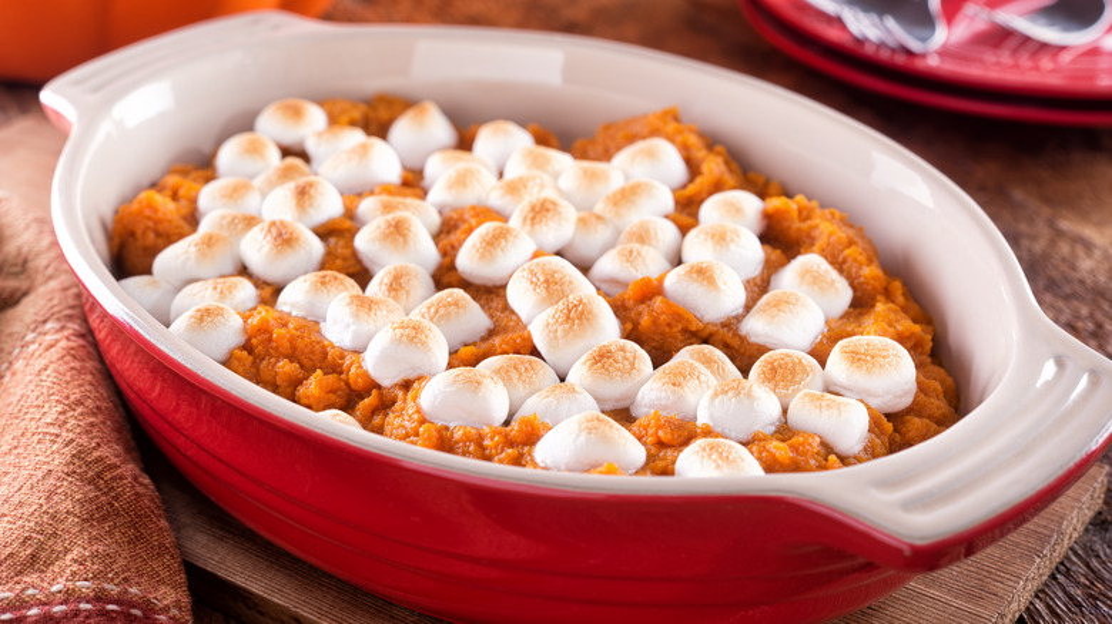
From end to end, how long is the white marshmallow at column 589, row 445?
2.5 centimetres
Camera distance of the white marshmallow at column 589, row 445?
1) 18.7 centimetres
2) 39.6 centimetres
2
